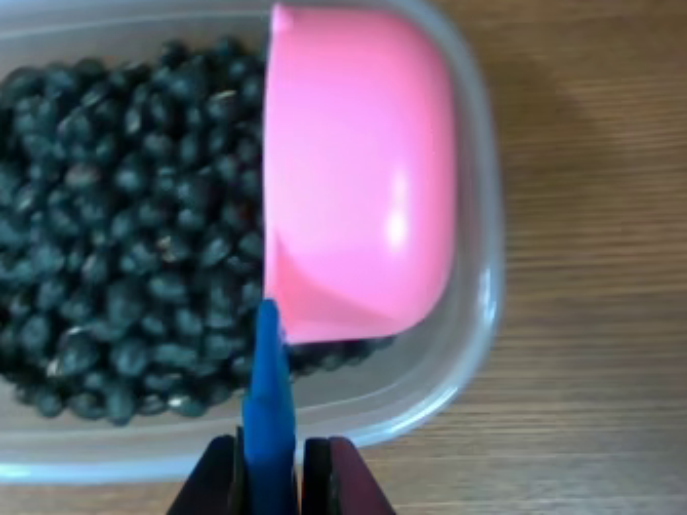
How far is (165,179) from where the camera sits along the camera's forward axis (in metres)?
0.17

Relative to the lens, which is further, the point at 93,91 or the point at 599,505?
the point at 599,505

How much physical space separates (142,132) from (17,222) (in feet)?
0.13

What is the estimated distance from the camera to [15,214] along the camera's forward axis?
167 millimetres

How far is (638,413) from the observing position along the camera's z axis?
0.821 feet

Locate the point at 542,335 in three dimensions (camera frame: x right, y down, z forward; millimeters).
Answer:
(70, 27, 244)

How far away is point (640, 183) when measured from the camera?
0.807 feet

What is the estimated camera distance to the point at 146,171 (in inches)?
6.56

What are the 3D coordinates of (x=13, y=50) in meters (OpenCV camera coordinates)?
(-0.084, -0.053, 0.160)

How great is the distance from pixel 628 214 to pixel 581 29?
6.8 centimetres

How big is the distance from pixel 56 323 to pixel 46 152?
0.04 meters

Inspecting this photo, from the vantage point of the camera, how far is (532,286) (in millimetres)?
242

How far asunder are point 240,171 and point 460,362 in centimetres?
7.2

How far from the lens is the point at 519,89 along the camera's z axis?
238mm

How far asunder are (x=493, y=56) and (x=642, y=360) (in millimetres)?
121

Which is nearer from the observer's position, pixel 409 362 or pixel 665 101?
pixel 409 362

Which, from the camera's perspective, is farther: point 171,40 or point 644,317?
point 644,317

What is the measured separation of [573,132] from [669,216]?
4.7 centimetres

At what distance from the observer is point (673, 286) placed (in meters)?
0.25

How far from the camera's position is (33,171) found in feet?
0.56

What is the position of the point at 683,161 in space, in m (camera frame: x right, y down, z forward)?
(0.122, -0.035, 0.248)
